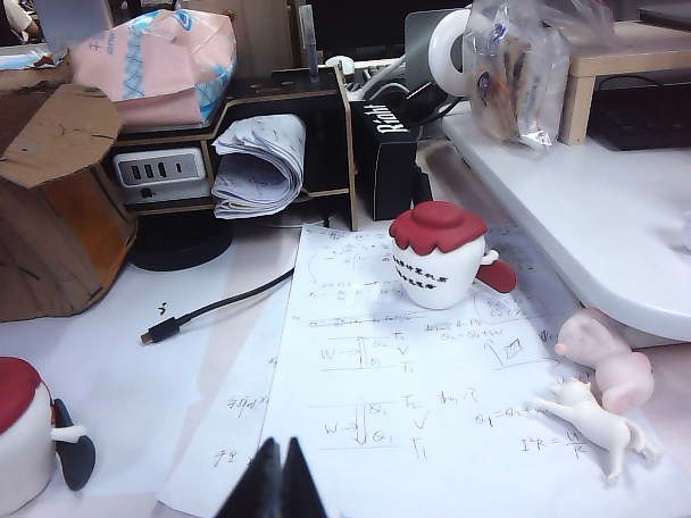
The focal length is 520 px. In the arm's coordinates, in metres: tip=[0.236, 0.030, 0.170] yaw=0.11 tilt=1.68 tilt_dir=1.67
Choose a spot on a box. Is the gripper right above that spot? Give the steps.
Box: at (32, 224)
Spot straight below the gripper: below the picture
Gap right in the picture ≈ -0.203 m
Gap up in the picture ≈ 0.246 m
Picture right, in the arm's axes = (cos(yaw), sin(yaw)) = (cos(0.11), sin(0.11)) = (0.994, 0.110)
Picture up, in the arm's axes = (-sin(yaw), cos(yaw)) = (-0.110, 0.994)
Move = gap right × picture right + gap up × picture up = -0.203 × (0.994, 0.110) + 0.246 × (-0.110, 0.994) = (-0.229, 0.222) m
Goal = tip + move = (0.236, 0.030) + (-0.229, 0.222) = (0.007, 0.252) m
Length of the move = √((-0.229)² + 0.222²) = 0.319 m
Lined up (within 0.02 m)? 0.319 ≥ 0.02, so no
